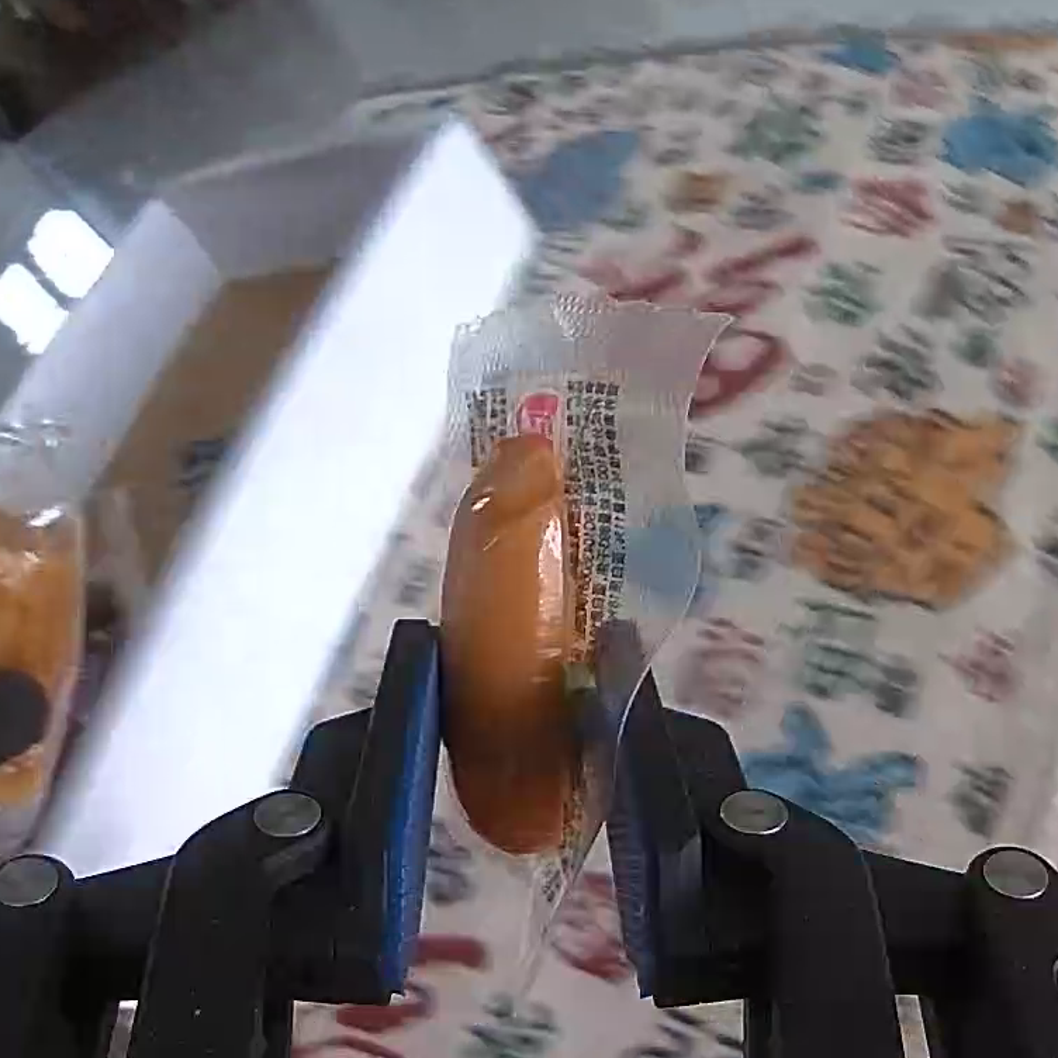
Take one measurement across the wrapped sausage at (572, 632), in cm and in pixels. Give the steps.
Physical span ≈ 2.8 cm
Edges: (441, 618), (662, 643)
Span in pixels = sqrt((662 - 441)^2 + (643 - 618)^2) = 222 px
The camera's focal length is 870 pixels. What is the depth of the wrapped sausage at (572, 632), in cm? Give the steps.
Distance = focal length * physical span / span in pixels = 870 * 2.8 / 222 = 11.0 cm
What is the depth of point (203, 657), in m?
0.354
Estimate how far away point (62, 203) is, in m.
3.059
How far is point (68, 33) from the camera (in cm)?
397.9
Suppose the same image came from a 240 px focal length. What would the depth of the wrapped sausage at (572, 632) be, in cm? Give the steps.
Distance = focal length * physical span / span in pixels = 240 * 2.8 / 222 = 3.0 cm
